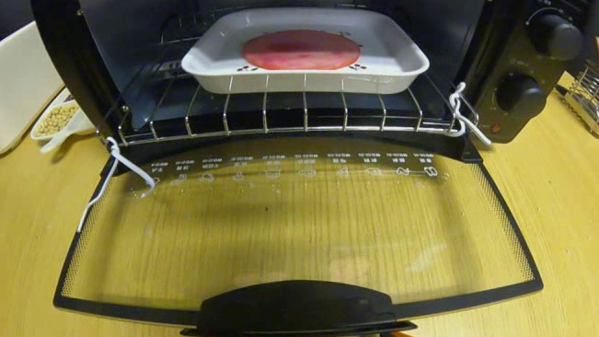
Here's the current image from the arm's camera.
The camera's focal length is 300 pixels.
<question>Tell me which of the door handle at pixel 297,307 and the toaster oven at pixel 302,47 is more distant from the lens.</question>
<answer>The toaster oven.</answer>
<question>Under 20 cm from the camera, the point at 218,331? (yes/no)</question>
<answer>Yes.</answer>
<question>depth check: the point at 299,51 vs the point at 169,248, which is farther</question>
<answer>The point at 299,51.</answer>
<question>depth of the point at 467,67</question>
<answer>About 17.6 cm.</answer>
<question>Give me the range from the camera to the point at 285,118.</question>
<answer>About 19.3 cm.</answer>
